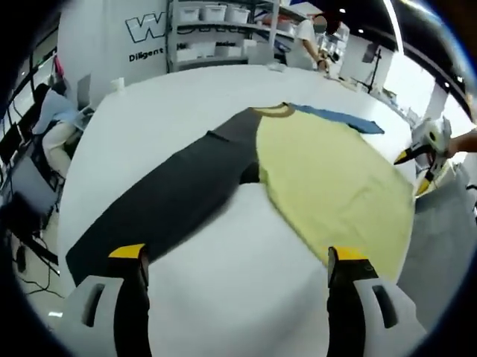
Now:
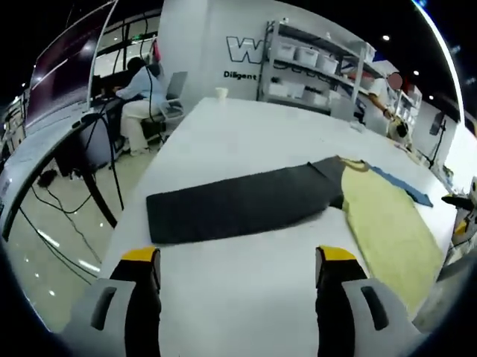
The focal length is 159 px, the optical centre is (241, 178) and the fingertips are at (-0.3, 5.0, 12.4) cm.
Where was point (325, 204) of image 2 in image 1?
[233, 183]
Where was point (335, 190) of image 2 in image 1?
[246, 157]
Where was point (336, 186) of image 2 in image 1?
[248, 149]
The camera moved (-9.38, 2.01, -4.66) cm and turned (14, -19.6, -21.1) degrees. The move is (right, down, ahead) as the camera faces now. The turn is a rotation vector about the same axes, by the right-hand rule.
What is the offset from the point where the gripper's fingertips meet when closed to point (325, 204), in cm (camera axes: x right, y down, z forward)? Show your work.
Same point in image 1: (233, 183)
Lens distortion: too large to triangulate
Depth ~ 22.7 cm
Right of the camera ~ 13.5 cm
Down from the camera ~ 4.2 cm
Offset = (right, down, depth) - fingertips = (13.5, 4.2, 22.7) - (-0.3, 5.0, 12.4) = (13.8, -0.8, 10.3) cm
Would closing now pinch that exact spot? no
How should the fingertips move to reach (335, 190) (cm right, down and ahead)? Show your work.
Same point in image 1: (246, 157)
Lens distortion: too large to triangulate
Depth ~ 25.8 cm
Right of the camera ~ 17.4 cm
Down from the camera ~ 2.4 cm
Offset = (right, down, depth) - fingertips = (17.4, 2.4, 25.8) - (-0.3, 5.0, 12.4) = (17.7, -2.6, 13.4) cm
Would closing now pinch that exact spot? no
